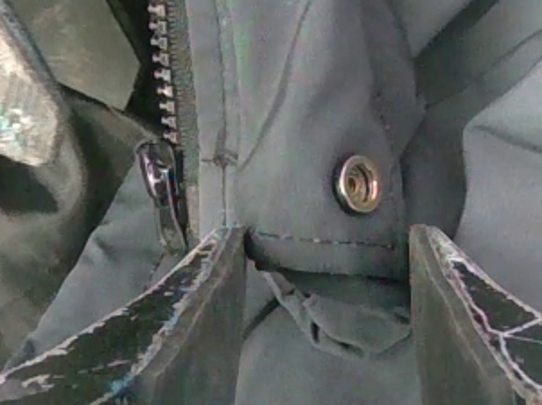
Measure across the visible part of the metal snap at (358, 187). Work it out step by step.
Physical span: about 1.1 cm
Edges: (358, 156), (358, 214)
Apparent span = 214 - 156 = 58 px
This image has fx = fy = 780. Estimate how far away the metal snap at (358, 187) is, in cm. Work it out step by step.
Distance = focal length * physical span / apparent span = 780 * 1.1 / 58 = 14.8 cm
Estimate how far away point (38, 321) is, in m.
0.172
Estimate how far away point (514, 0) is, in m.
0.188
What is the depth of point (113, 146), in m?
0.183
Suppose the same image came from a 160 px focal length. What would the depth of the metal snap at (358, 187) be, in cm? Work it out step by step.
Distance = focal length * physical span / apparent span = 160 * 1.1 / 58 = 3.0 cm
